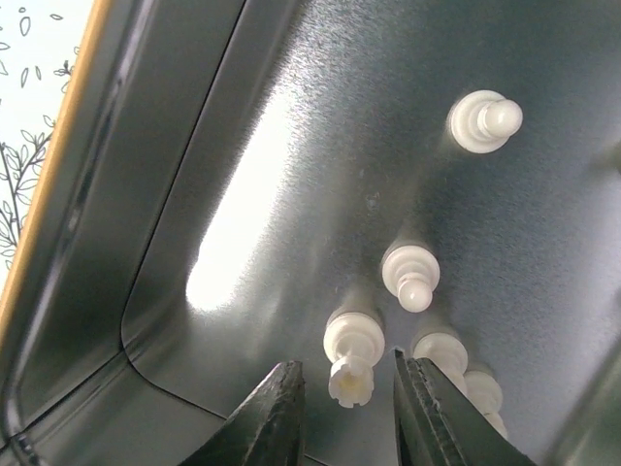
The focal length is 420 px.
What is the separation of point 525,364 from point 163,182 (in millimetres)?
118

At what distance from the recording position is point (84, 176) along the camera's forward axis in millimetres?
81

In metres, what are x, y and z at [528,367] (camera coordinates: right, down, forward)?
(0.067, 0.041, 0.121)

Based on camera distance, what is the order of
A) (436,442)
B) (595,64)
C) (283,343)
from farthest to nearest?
(283,343) → (595,64) → (436,442)

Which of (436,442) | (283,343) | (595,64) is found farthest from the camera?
(283,343)

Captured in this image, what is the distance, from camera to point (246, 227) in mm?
124

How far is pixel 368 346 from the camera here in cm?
11.7

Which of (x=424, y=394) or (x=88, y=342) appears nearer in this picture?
(x=424, y=394)

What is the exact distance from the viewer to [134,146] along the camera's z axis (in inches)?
3.67

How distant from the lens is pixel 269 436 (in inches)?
2.49

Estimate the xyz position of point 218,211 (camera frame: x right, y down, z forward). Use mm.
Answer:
(-26, -6, 124)

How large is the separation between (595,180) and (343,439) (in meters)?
0.109

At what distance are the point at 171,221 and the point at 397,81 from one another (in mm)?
75

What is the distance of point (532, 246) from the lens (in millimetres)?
114

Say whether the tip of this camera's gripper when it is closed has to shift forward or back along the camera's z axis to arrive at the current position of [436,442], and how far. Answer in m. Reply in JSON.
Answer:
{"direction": "back", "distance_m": 0.033}

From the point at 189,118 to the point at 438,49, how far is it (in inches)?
2.70

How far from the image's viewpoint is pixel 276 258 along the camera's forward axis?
0.125 meters

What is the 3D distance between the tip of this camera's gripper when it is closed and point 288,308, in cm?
3.9

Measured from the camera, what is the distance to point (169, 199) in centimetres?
12.3

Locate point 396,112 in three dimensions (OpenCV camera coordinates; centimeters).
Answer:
(2.4, -3.3, 11.2)

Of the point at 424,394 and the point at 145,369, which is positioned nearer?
the point at 424,394

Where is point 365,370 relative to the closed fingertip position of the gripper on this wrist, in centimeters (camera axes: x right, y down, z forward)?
(0.3, 0.0, 1.1)

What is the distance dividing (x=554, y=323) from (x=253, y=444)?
9.9 centimetres

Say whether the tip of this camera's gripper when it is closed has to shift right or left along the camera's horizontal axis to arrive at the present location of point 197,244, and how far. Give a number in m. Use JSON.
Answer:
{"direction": "left", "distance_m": 0.044}

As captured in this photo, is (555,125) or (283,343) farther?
(283,343)

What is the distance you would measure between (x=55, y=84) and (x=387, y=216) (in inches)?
4.09

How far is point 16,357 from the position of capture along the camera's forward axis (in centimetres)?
8.9
